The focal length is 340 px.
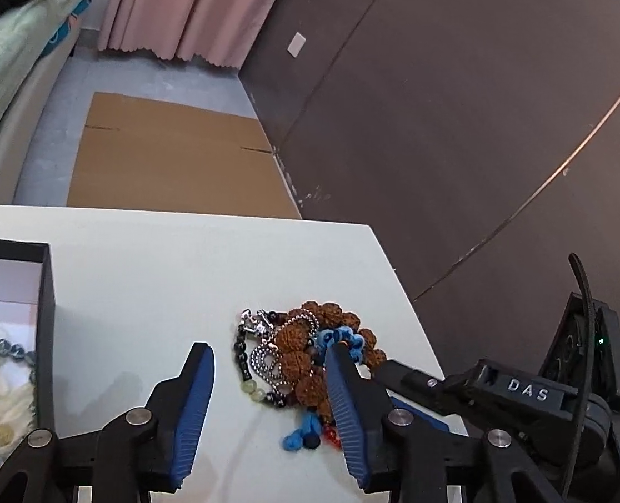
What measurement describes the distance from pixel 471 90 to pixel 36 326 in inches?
31.00

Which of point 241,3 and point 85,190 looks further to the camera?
point 241,3

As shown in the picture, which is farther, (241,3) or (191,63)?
(191,63)

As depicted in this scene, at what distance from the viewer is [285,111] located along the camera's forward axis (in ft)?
3.942

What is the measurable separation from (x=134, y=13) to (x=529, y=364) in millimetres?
1703

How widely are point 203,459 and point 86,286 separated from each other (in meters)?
0.126

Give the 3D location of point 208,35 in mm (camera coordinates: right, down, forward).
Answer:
(-427, -989, 1277)

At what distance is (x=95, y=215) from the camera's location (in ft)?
0.688

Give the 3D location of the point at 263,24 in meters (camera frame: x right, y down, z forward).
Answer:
(-0.187, -1.097, 1.378)

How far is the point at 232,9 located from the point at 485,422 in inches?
63.46

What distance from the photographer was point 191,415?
7.7cm

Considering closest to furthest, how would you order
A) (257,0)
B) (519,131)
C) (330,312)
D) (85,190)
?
(330,312) < (519,131) < (85,190) < (257,0)

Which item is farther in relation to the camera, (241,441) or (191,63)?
(191,63)

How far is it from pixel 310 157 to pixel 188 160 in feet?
1.263

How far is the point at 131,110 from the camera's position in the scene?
100.8 cm

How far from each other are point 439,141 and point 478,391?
669mm

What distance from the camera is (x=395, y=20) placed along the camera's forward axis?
773 millimetres

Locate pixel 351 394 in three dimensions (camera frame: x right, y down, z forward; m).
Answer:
(0.012, 0.039, 0.087)

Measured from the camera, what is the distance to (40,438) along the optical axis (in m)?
0.051

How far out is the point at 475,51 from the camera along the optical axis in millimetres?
598

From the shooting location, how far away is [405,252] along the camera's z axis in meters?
0.764

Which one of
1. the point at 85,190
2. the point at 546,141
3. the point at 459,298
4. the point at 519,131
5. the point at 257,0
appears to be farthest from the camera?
the point at 257,0

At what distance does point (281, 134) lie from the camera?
121.5 centimetres
